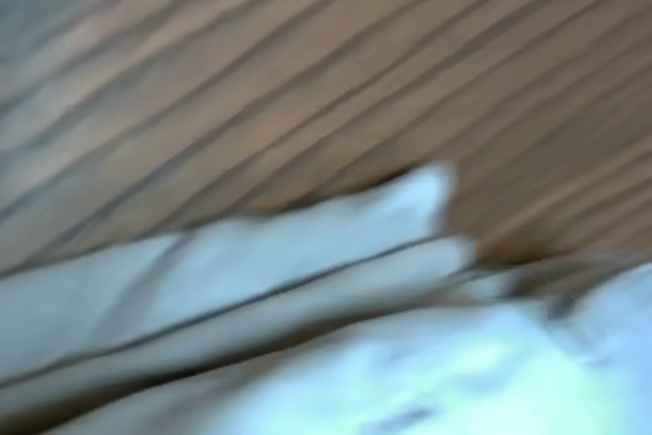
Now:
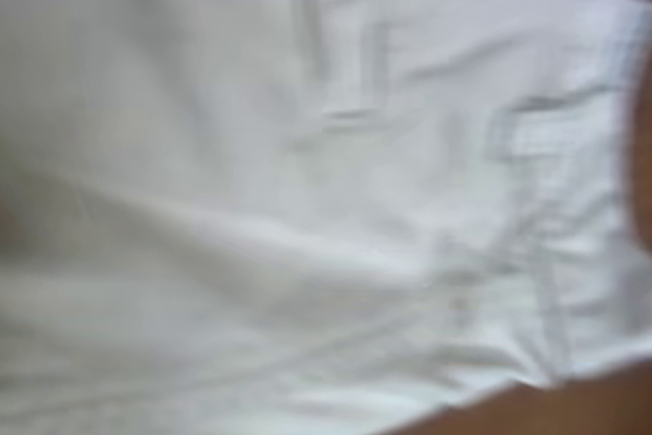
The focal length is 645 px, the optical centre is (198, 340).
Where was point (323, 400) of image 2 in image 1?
out of view
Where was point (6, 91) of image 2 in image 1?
out of view
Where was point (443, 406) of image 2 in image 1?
out of view
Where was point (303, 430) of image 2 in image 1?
out of view
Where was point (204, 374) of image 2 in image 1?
out of view
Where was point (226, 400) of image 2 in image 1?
out of view
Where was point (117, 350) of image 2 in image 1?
out of view
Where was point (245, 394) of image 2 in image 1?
out of view
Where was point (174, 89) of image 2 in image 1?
out of view
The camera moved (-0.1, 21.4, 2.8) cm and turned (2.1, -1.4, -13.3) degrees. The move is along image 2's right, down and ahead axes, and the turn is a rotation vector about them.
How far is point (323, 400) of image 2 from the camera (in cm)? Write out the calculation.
In image 1: out of view, so can't triangulate
Depth by eye ≈ 22.5 cm
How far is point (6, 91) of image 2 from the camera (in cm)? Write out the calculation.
In image 1: out of view, so can't triangulate
Depth by eye ≈ 15.7 cm
